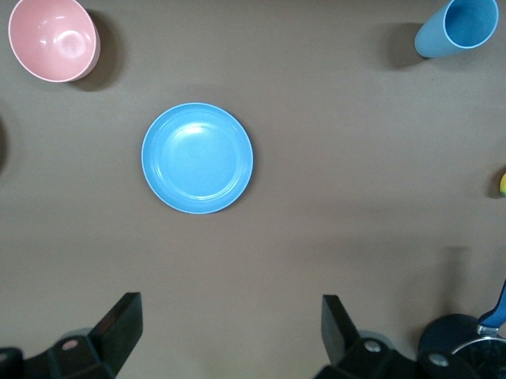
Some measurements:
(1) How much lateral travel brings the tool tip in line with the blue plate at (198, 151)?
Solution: Roughly 89 mm left for the blue plate at (198, 151).
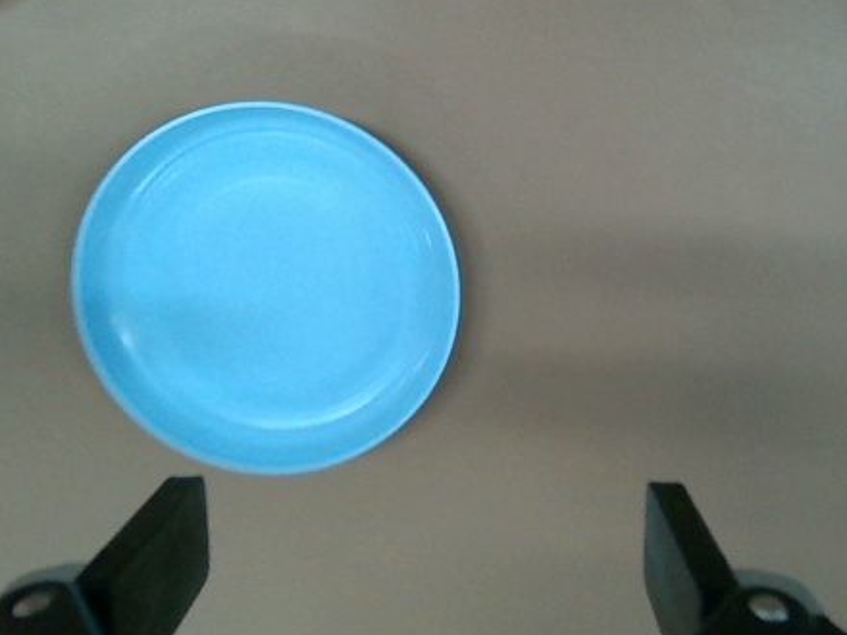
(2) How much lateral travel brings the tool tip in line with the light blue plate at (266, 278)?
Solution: Roughly 103 mm left for the light blue plate at (266, 278).
